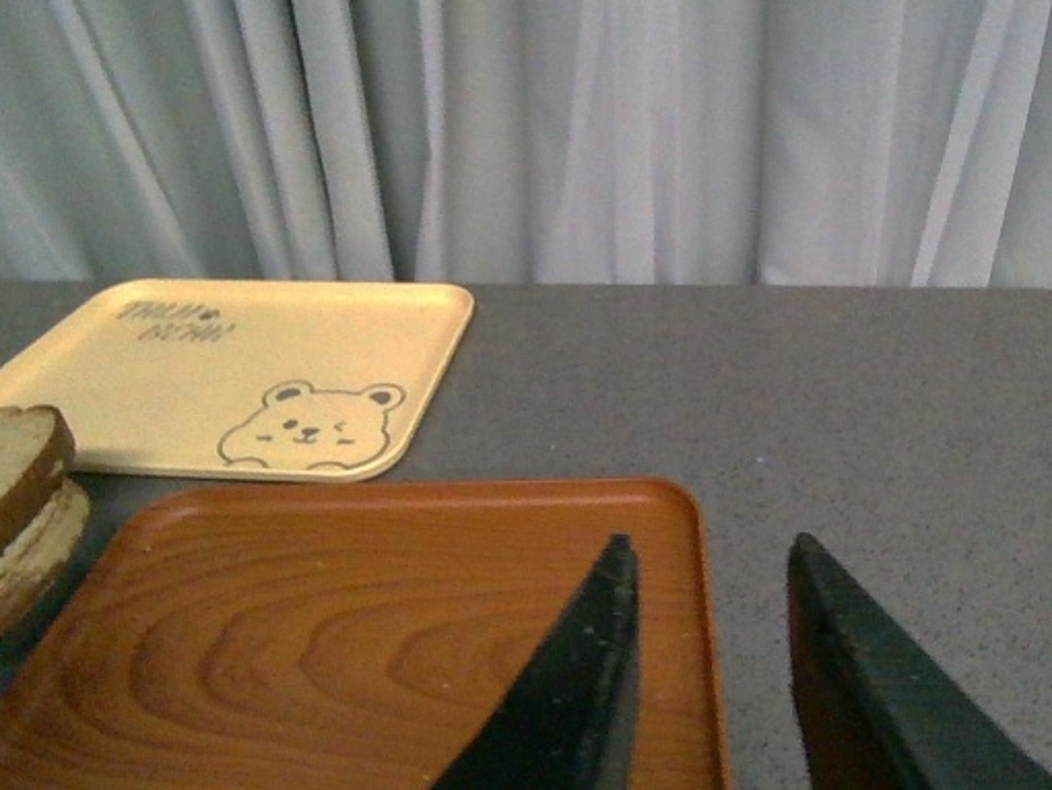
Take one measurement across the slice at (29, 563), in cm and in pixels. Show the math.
True size ≈ 2.4 cm
Endpoints: (9, 545), (52, 583)
Size in the image = √((52 − 9)² + (583 − 545)²) = 57 px
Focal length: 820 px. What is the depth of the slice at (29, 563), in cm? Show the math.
Distance = focal length × true size ÷ size in the image = 820 × 2.4 ÷ 57 = 34.5 cm
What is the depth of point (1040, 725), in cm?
34.3
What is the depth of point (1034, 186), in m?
0.604
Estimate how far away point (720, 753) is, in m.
0.328
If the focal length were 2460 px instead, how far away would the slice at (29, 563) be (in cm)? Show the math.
Distance = focal length × true size ÷ size in the image = 2460 × 2.4 ÷ 57 = 103.6 cm
